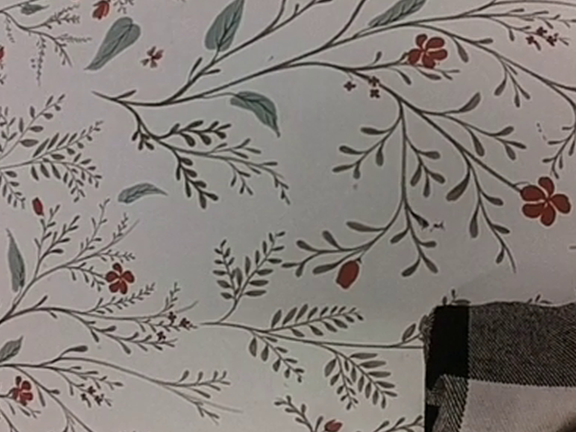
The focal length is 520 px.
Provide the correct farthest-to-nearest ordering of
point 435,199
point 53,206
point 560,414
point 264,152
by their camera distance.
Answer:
point 53,206, point 264,152, point 435,199, point 560,414

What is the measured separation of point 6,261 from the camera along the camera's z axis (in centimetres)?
24.3

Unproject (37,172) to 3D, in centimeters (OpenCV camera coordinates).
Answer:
(-12.8, -2.1, 24.3)

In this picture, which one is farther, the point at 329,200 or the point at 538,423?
the point at 329,200

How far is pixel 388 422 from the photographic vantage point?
18.4 centimetres

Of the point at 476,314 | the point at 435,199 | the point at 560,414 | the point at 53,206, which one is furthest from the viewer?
the point at 53,206

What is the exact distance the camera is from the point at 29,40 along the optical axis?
0.843 feet

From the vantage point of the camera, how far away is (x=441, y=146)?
190 millimetres

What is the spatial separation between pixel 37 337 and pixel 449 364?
19.5 centimetres

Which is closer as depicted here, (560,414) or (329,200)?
(560,414)

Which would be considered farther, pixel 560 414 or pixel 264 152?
pixel 264 152

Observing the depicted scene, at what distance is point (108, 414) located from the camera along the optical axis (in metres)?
0.217

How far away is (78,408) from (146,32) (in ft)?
0.594

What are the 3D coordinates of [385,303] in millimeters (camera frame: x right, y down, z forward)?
(36, 33, 189)

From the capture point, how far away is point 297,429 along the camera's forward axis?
0.193 metres

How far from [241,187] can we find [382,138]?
6.0 cm

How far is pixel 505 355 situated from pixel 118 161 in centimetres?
18.0

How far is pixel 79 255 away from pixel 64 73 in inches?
3.70

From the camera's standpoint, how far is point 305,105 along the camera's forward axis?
0.207m

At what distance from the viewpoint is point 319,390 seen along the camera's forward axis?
19.3 cm

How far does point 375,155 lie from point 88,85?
146mm

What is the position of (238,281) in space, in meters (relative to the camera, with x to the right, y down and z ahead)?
(-0.020, 0.026, 0.206)

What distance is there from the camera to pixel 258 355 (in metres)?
0.201
